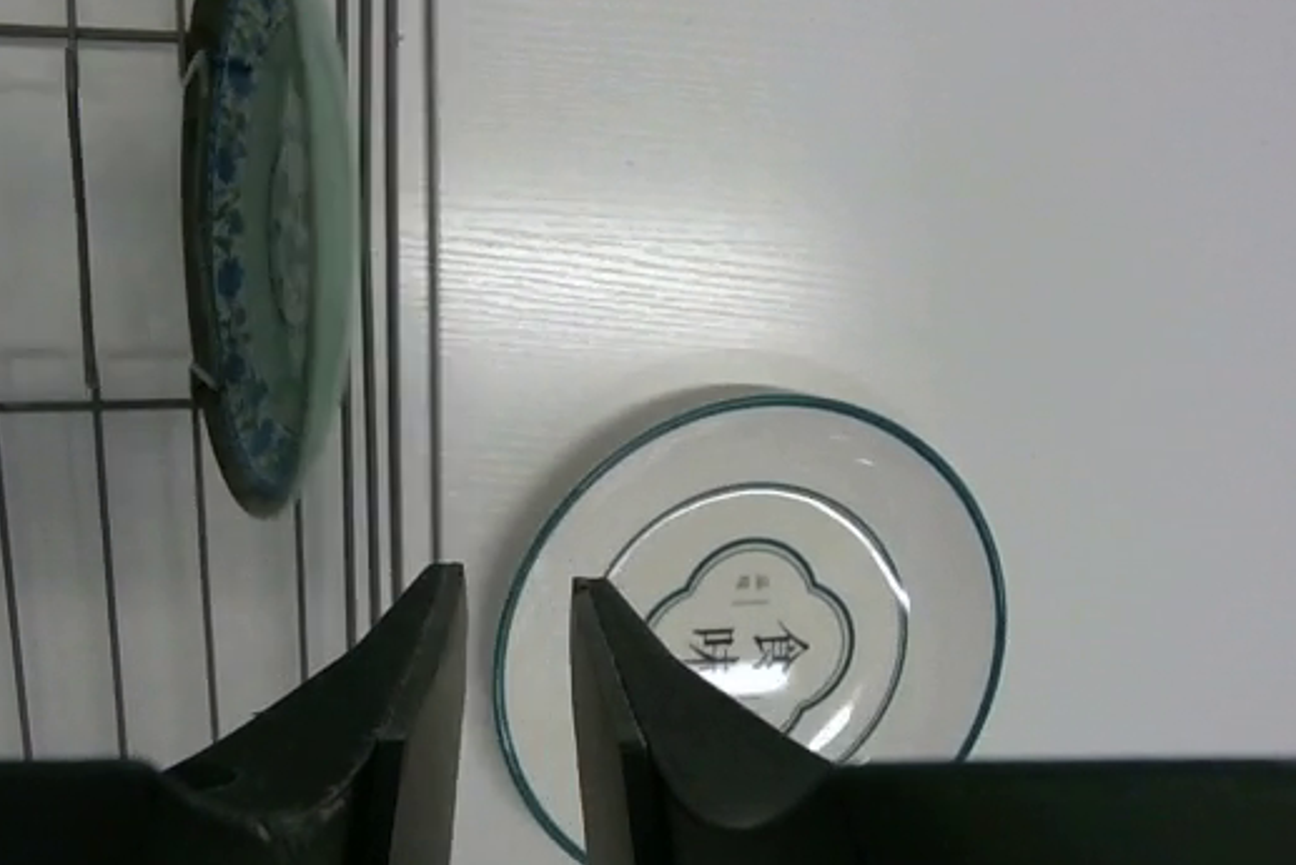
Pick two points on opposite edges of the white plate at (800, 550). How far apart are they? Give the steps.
True size ≈ 20.3 cm
Opposite edges: (494, 672), (990, 538)
Size in pixels = √((990 - 494)² + (672 - 538)²) = 514 px
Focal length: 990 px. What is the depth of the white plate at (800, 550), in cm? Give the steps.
Distance from the camera = focal length · true size / size in pixels = 990 · 20.3 / 514 = 39.1 cm
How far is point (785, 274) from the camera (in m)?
0.358
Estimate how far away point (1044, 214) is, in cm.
37.2
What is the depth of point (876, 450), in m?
0.375
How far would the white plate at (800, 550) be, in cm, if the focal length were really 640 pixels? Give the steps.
Distance from the camera = focal length · true size / size in pixels = 640 · 20.3 / 514 = 25.3 cm
